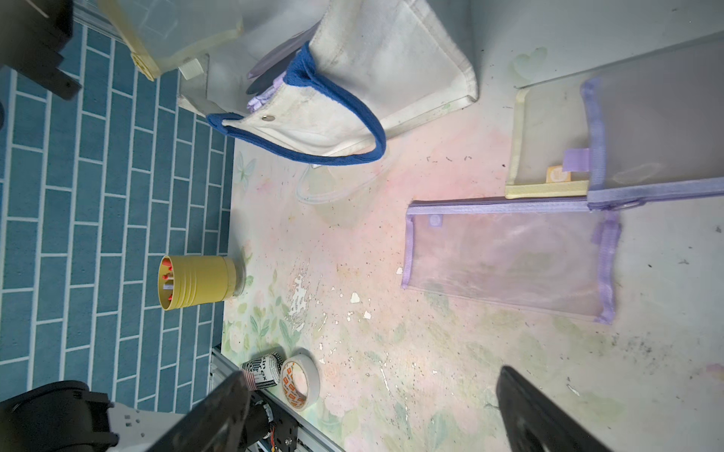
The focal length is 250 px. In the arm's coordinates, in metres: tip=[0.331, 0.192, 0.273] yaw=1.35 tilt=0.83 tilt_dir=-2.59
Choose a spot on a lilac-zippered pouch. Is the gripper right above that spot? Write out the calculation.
Lilac-zippered pouch: at (519, 253)
Spot straight below the gripper: (500, 299)
Error right in the picture: about 0.021 m
Error up in the picture: about 0.051 m
Picture right, in the arm's axes = (cos(yaw), sin(yaw)) = (cos(1.35), sin(1.35)) = (0.219, 0.976)
Picture up, in the arm's axes = (-sin(yaw), cos(yaw)) = (-0.976, 0.219)
Move = error right * picture right + error up * picture up = 0.021 * (0.219, 0.976) + 0.051 * (-0.976, 0.219) = (-0.045, 0.032) m
New position = tip + move = (0.331, 0.192) + (-0.045, 0.032) = (0.286, 0.224) m
Length of the move = sqrt((-0.045)^2 + 0.032^2) = 0.055 m
Lined up (within 0.02 m)? 0.055 >= 0.02, so no
